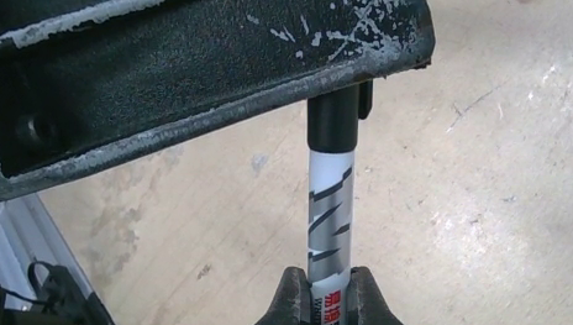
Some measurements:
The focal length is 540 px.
1. How far apart are the spot at column 67, row 78 and the spot at column 108, row 299 in real space, point to point, in meters?
0.402
2. Could you estimate how far the spot at column 376, row 174 is from the camera, in meters?
0.313
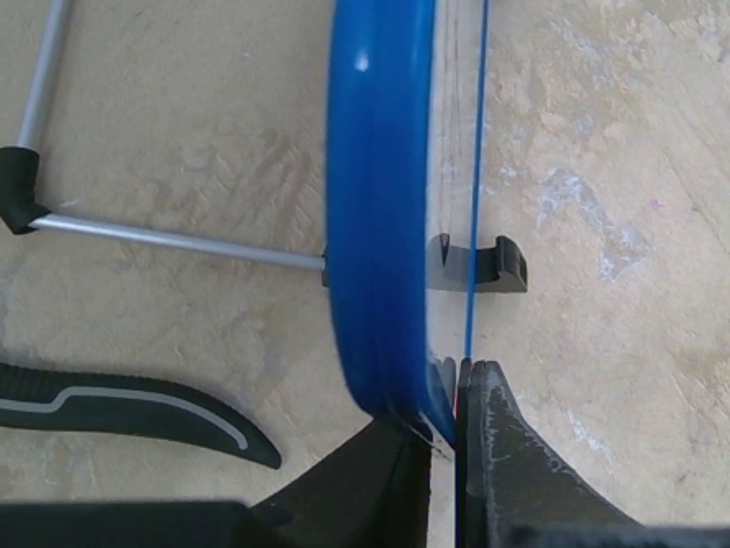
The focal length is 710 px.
3. How far apart are the spot at column 105, row 269 and the spot at column 607, row 465 in real space, point to point, in meters?
0.192
4. Could you estimate how far the spot at column 596, row 269 is from the camera, in meters?
0.286
